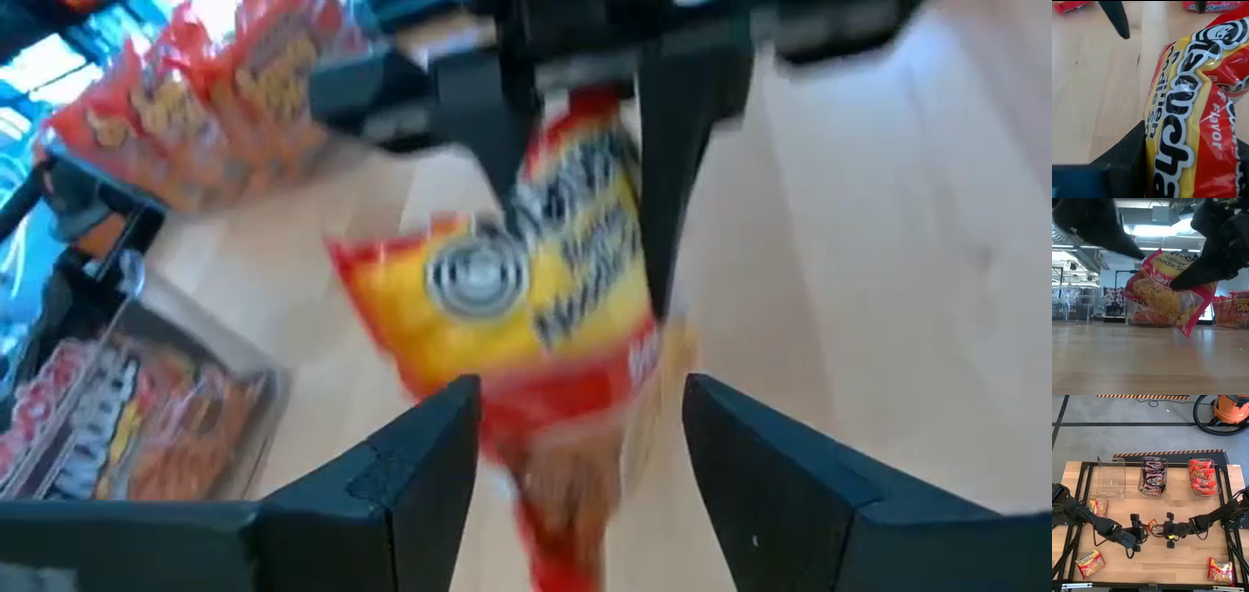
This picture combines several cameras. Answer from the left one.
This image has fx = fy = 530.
Q: In order to align with the packet @ x=527, y=281, should the arm translate left or right? Answer in a sentence.
A: To grasp the packet @ x=527, y=281, the jaws have to slide left.
Q: How far is the packet @ x=527, y=281 in front of your fingers, counting only the gripper's forward direction? A rough figure will do. Answer in a sentence.
A: To be level with the packet @ x=527, y=281, the gripper must still advance 1 inch.
